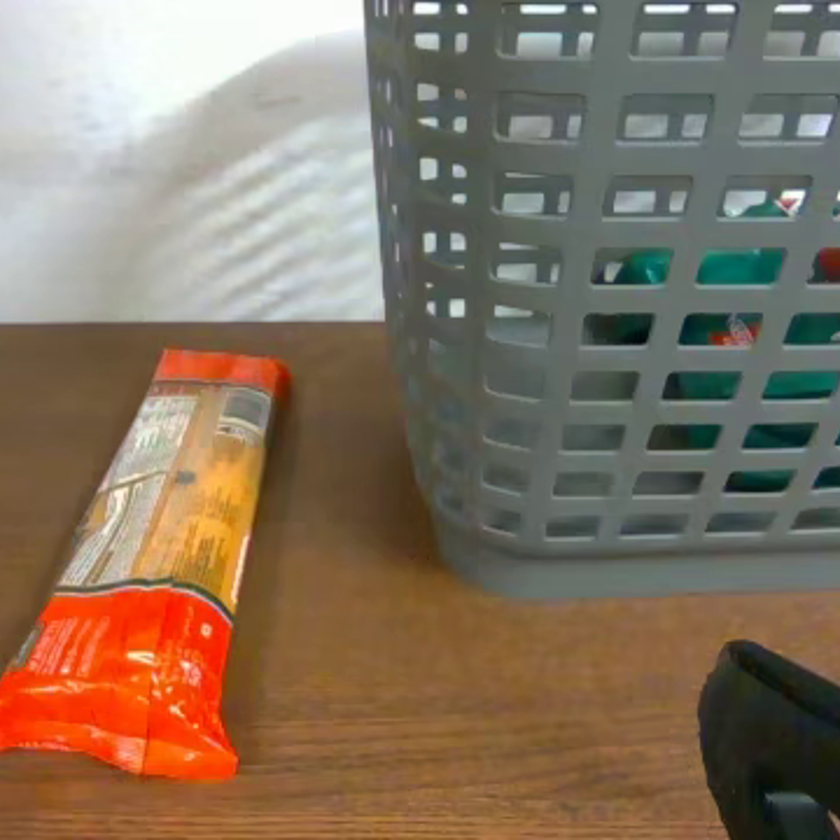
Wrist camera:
Input: How much reach is still needed along the approach axis to get level with the orange packet at (113, 680)?
Output: 12.7 centimetres forward.
Input: Compute the lateral displacement of the orange packet at (113, 680) from the center of the fingertips.
Output: It comes to 7.7 centimetres left.
